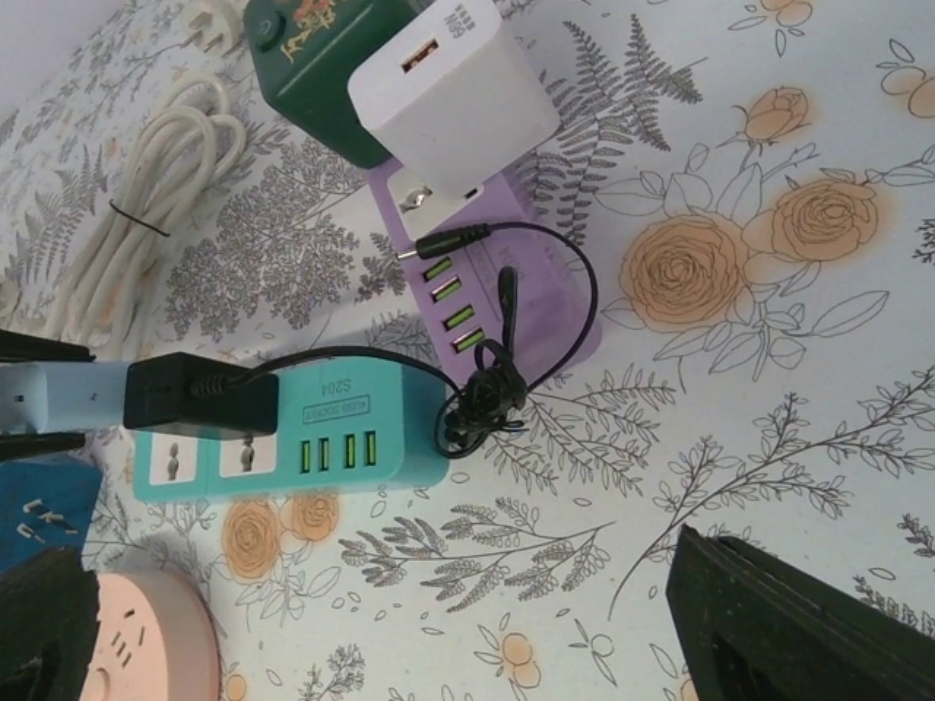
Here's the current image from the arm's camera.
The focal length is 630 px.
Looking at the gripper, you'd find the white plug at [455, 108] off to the right in this shot.
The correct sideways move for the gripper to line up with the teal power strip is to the left.
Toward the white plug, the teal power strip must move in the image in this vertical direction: up.
